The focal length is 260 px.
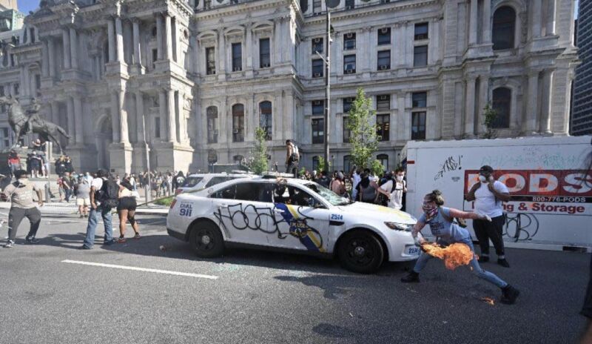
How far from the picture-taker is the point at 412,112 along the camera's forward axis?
95.0 ft

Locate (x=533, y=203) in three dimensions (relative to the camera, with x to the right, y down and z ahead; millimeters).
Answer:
(5970, 792, 6527)

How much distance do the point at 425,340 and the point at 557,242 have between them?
6076mm

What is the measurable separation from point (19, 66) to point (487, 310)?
209 feet

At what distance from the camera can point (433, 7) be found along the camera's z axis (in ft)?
88.5

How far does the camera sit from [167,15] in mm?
26578

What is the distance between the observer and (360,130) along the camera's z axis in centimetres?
1858

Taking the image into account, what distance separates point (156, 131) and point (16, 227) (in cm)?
2543

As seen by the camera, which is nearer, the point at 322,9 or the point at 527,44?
the point at 527,44

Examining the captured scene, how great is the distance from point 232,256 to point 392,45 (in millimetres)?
30500

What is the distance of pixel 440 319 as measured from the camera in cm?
334

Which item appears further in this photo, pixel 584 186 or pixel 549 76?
pixel 549 76

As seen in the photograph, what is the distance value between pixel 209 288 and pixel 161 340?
1296 mm

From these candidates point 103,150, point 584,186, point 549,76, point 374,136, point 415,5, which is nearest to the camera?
point 584,186

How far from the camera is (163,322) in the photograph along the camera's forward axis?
3250 mm

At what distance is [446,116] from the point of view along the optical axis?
26016 millimetres

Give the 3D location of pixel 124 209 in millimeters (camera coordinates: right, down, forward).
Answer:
(-4676, 1020, 7078)

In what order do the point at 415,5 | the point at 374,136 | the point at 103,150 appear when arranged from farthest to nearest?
1. the point at 103,150
2. the point at 415,5
3. the point at 374,136

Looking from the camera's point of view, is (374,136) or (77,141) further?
(77,141)

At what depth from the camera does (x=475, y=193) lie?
219 inches

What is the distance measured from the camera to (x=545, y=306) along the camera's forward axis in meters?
3.66

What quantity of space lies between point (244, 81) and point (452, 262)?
29.1 meters

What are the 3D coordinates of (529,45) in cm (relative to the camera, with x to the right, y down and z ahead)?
(2110, -1140, 2344)
